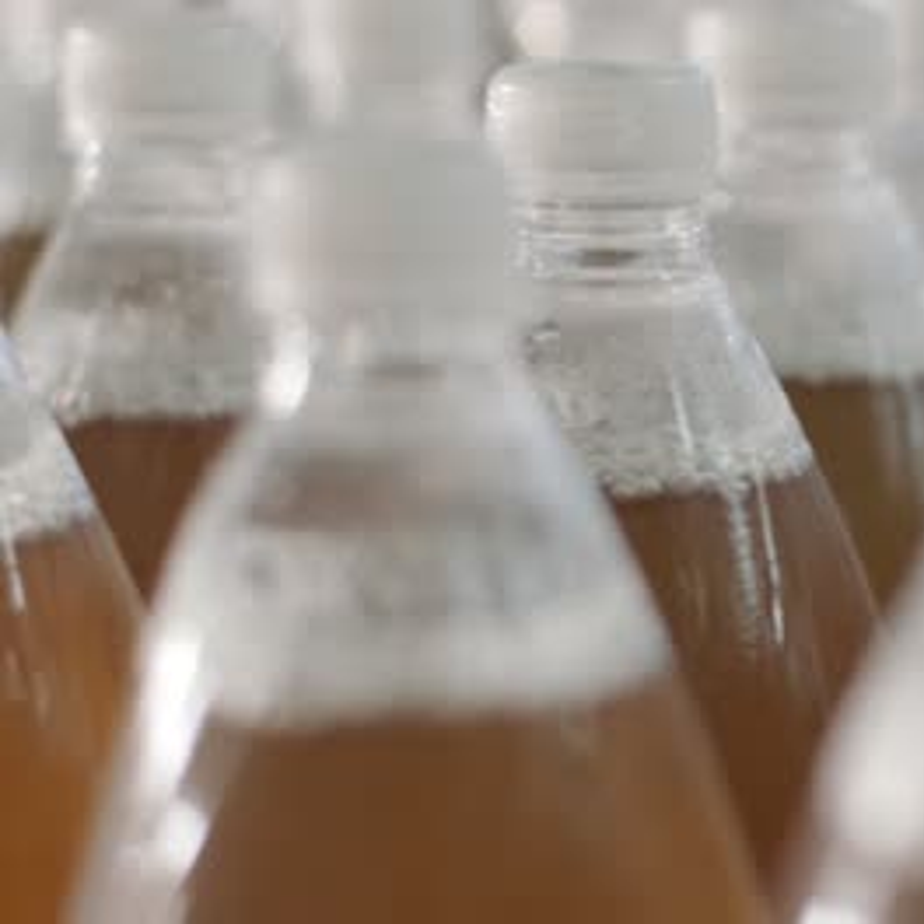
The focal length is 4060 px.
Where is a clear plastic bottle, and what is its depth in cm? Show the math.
Location: (680, 414)
Edge pixels: (561, 64), (778, 855)
Apparent span = sqrt((778 - 561)^2 + (855 - 64)^2) = 820 px
Actual span: about 11.2 cm
Distance from the camera = focal length * actual span / apparent span = 4060 * 11.2 / 820 = 55.5 cm
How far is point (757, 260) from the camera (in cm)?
65.3
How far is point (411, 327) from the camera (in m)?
0.454
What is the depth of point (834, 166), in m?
0.661
